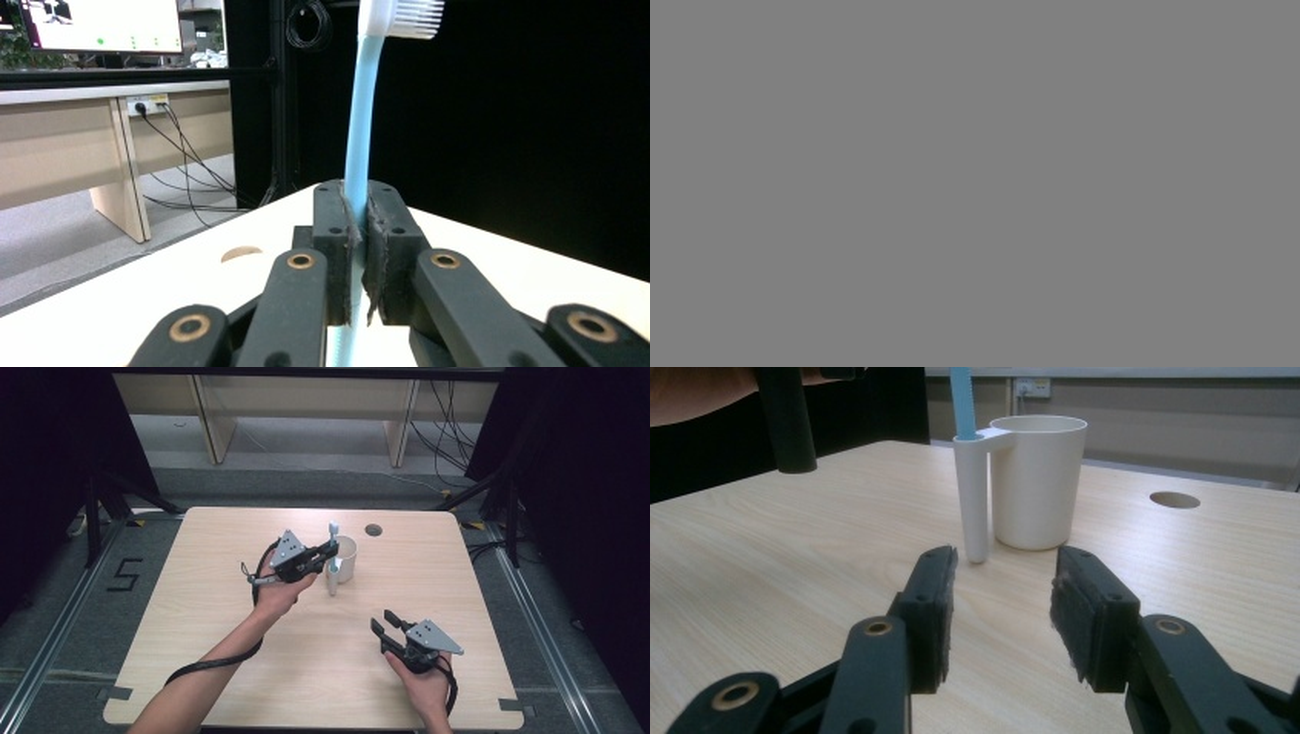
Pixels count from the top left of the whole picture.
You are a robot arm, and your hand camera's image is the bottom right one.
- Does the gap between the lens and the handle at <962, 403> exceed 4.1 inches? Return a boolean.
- true
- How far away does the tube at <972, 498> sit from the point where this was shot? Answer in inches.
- 9.3 inches
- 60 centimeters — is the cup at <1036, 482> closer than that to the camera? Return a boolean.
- true
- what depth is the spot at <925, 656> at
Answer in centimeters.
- 7.5 centimeters
